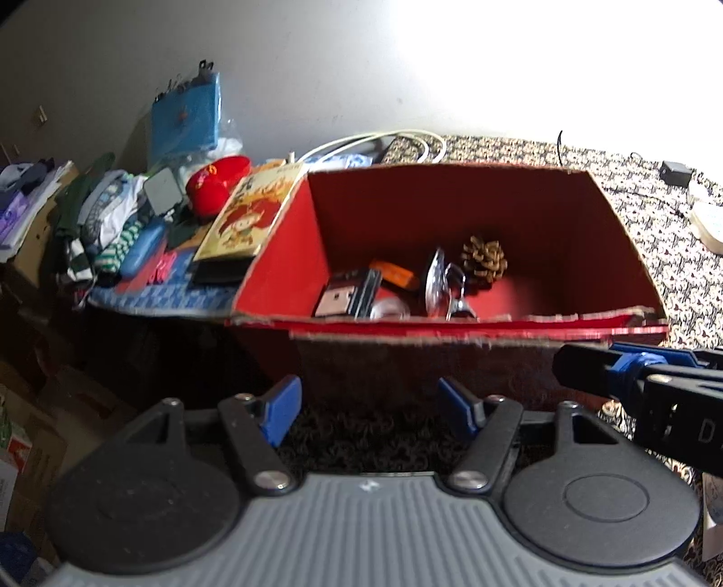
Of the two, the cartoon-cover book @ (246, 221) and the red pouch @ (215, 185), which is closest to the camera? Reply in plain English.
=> Comparing the cartoon-cover book @ (246, 221) with the red pouch @ (215, 185), the nearer to the camera is the cartoon-cover book.
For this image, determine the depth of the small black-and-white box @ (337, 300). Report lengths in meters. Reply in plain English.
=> The range from the camera to the small black-and-white box @ (337, 300) is 0.322m.
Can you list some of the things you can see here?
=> I can see an open red box with a pine cone and a few small items inside, an illustrated book, a pile of clothes, a white cable, a patterned cloth and a black gripper.
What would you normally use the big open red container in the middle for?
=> It is normally used for storing or carrying things.
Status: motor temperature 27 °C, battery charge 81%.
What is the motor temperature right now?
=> The motor temperature is 27 °C.
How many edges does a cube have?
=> Twelve edges
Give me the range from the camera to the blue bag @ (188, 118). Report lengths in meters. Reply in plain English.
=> Seen from the camera, the blue bag @ (188, 118) lies at a depth of 0.594m.
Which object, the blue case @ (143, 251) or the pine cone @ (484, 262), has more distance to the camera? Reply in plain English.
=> In terms of distance to the camera, between the blue case @ (143, 251) and the pine cone @ (484, 262) the larger belongs to the blue case.
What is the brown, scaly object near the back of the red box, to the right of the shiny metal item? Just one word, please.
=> Pinecone
